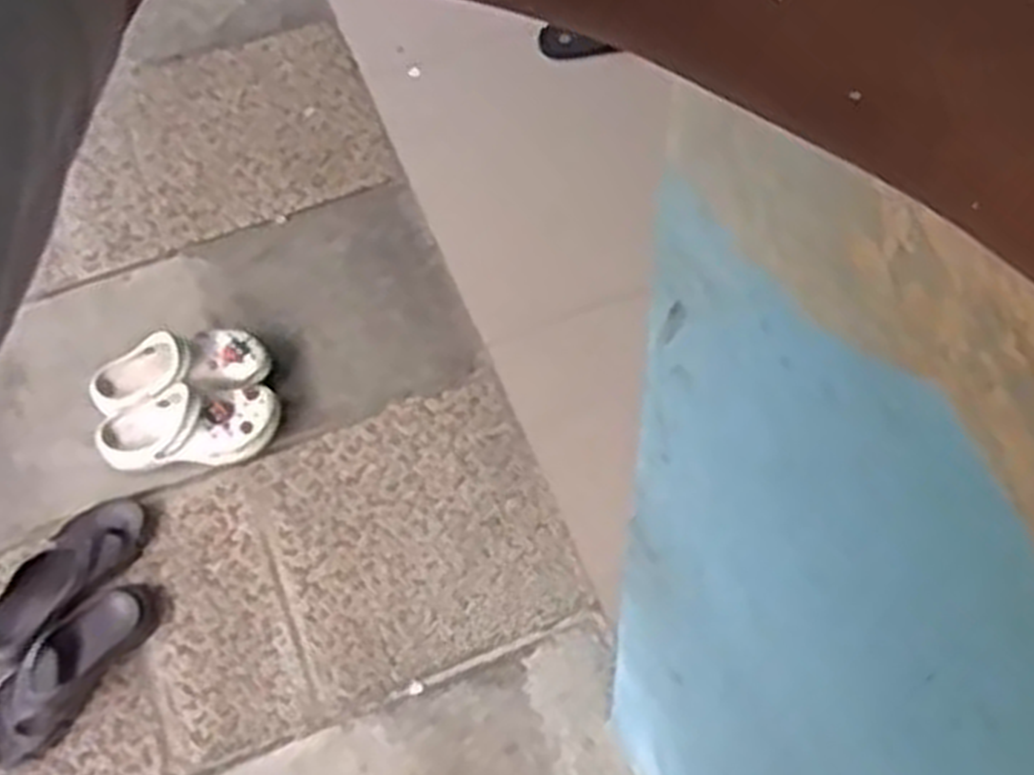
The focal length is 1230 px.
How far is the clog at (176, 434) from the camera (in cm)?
176.0
